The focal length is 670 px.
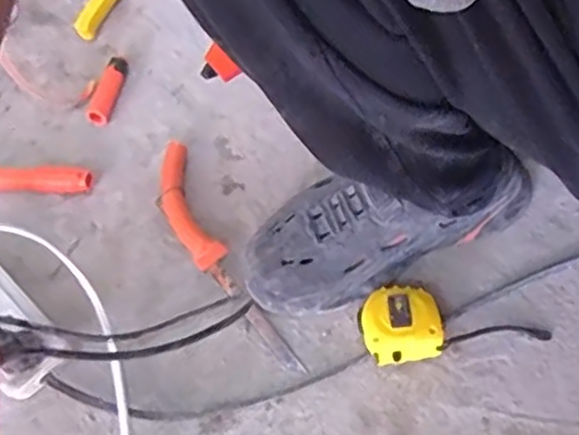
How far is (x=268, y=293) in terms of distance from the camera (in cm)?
58.9

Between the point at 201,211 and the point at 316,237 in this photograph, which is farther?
the point at 201,211

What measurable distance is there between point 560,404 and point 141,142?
488 mm

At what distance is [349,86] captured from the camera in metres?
0.352

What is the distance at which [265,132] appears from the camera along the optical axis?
725 millimetres

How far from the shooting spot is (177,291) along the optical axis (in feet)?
2.063

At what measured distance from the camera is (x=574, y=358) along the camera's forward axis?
550 millimetres

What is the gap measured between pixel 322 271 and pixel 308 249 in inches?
0.89

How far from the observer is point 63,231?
2.236 feet

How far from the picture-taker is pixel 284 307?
0.593 metres

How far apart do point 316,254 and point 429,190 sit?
4.72 inches

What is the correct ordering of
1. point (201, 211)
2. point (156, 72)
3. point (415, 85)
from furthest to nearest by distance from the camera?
point (156, 72) > point (201, 211) > point (415, 85)

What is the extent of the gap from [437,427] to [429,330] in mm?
78

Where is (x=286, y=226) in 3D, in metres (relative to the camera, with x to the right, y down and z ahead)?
(-0.001, 0.008, 0.602)

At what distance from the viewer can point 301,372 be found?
0.574 m

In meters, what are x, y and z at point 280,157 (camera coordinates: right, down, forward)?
(-0.008, -0.063, 0.702)

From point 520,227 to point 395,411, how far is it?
210 millimetres

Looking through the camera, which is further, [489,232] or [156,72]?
[156,72]

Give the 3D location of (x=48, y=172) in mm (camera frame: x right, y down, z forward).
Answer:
(-232, -45, 697)

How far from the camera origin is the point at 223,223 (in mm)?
659

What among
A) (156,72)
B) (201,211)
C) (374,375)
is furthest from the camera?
(156,72)

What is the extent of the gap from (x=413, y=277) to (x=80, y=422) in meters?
0.302

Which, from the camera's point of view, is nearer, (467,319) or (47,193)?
(467,319)
